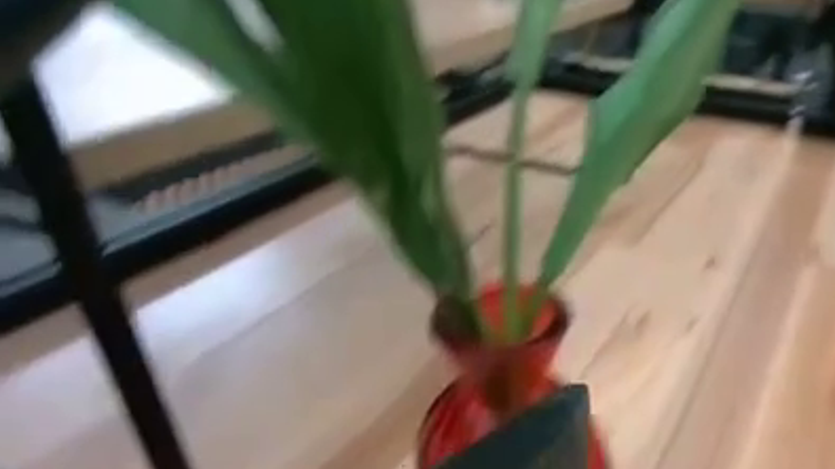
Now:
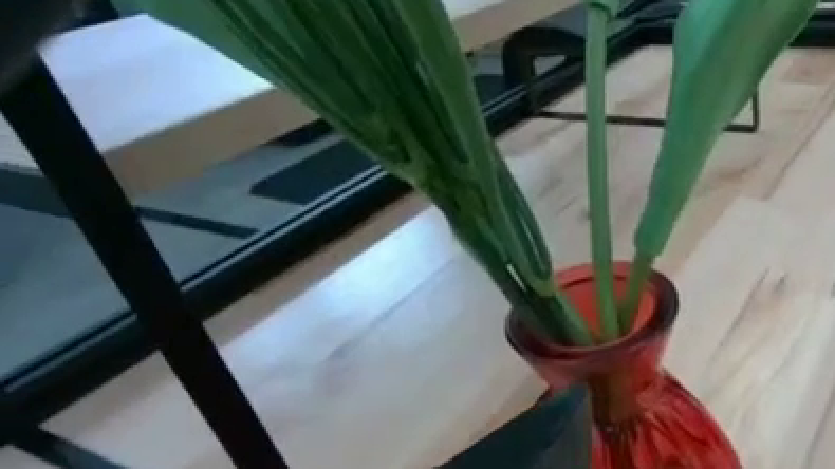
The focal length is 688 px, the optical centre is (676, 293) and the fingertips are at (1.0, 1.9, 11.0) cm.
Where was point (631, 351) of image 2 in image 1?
[528, 355]
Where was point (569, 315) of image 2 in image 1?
[481, 318]
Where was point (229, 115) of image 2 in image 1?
[174, 125]
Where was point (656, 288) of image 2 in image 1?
[554, 304]
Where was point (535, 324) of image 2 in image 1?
[456, 320]
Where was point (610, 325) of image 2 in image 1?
[514, 331]
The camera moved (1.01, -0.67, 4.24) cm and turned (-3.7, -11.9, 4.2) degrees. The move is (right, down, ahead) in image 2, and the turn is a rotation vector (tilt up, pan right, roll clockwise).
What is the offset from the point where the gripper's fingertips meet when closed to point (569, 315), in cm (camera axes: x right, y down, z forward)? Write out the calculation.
In image 1: (481, 318)
Lens distortion: small
With the camera's turn undone = (481, 318) rotated by (3.7, 11.9, -4.2) degrees = (629, 282)
Shift in x = 629 - 569 = 60 px
Pixels from centre = 629 - 676 = -47 px
Depth = (focal length × move right - pixels from centre × move ahead) / shift = (688 × 1.01 - (-47) × 4.24) / 60 = (694.88 - (-199.28)) / 60 = 894.16 / 60 = 14.9 cm
Right of the camera = (x - centre x) × depth / focal length = (569 - 676) × 14.9 / 688 = -2.3 cm
Down from the camera = (y - centre y) × depth / focal length = (315 - 293) × 14.9 / 688 = 0.5 cm
Offset = (right, down, depth) - fingertips = (-2.3, 0.5, 14.9) - (1.0, 1.9, 11.0) = (-3.3, -1.4, 3.9) cm
If I closed now, would that point be between the fingertips? no
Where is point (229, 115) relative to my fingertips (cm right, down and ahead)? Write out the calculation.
In image 1: (174, 125)
Lens distortion: small
With the camera's turn undone = (174, 125) rotated by (3.7, 11.9, -4.2) degrees = (350, 129)
Shift in x = 350 - 229 = 121 px
Pixels from centre = 350 - 676 = -326 px
Depth = (focal length × move right - pixels from centre × move ahead) / shift = (688 × 1.01 - (-326) × 4.24) / 121 = (694.88 - (-1382.24)) / 121 = 2077.12 / 121 = 17.2 cm
Right of the camera = (x - centre x) × depth / focal length = (229 - 676) × 17.2 / 688 = -11.2 cm
Down from the camera = (y - centre y) × depth / focal length = (115 - 293) × 17.2 / 688 = -4.5 cm
Offset = (right, down, depth) - fingertips = (-11.2, -4.5, 17.2) - (1.0, 1.9, 11.0) = (-12.2, -6.4, 6.2) cm
If I closed now, would that point be between the fingertips? no
